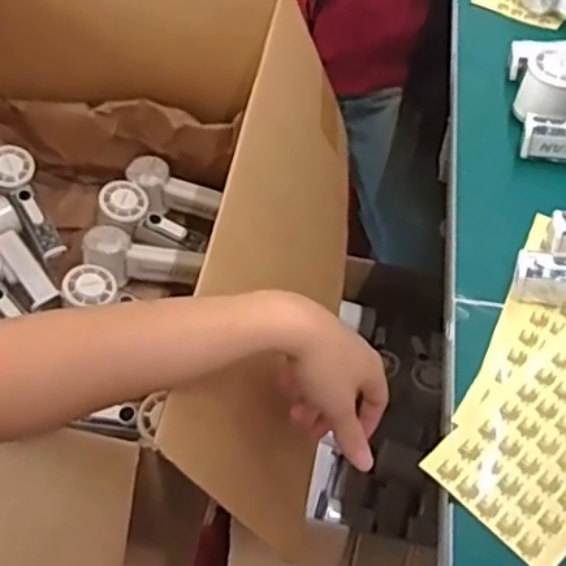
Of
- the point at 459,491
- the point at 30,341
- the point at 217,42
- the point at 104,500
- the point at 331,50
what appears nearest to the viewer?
the point at 30,341

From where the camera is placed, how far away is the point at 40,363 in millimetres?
396

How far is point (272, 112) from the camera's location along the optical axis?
2.032ft

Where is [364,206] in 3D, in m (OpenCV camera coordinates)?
(0.133, -0.125, 1.215)

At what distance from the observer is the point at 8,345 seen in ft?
1.299

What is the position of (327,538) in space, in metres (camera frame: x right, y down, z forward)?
(0.048, 0.281, 0.815)

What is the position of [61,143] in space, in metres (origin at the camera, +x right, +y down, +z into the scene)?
(-0.273, -0.172, 0.907)

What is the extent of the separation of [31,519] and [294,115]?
15.66 inches

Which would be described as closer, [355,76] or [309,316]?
[309,316]

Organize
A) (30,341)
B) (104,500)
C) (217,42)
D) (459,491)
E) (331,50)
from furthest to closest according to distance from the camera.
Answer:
(331,50) > (217,42) > (459,491) > (104,500) > (30,341)

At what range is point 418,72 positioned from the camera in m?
1.142

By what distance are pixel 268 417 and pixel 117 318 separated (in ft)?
0.534

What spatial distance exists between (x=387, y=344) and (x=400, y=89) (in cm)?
39.6

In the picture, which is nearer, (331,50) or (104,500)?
(104,500)

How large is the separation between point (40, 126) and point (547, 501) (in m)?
0.712

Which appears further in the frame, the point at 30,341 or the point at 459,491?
the point at 459,491

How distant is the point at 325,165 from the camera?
2.409 feet

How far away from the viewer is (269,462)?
543mm

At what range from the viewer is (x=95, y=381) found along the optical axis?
16.23 inches

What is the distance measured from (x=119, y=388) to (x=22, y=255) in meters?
0.534

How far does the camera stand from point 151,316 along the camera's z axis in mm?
427

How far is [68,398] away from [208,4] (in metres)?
0.598

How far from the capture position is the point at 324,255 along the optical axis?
2.293 feet
